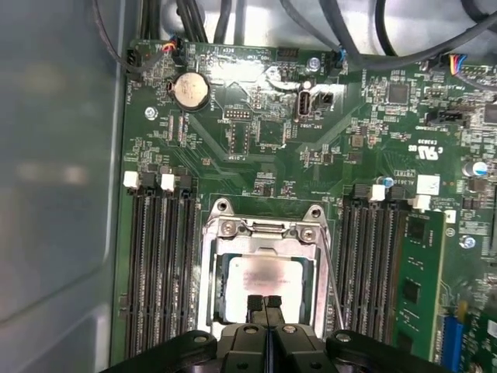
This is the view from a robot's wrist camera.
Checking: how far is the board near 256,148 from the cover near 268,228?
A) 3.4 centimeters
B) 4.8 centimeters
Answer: B)
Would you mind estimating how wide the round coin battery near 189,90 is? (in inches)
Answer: 0.9 inches
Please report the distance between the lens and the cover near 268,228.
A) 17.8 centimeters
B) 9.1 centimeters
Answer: A)
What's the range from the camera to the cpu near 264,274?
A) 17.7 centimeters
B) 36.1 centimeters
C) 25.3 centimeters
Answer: A)
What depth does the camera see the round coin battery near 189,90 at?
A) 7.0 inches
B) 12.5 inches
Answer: A)
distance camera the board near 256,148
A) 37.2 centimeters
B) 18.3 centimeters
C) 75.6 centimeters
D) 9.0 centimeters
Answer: B)
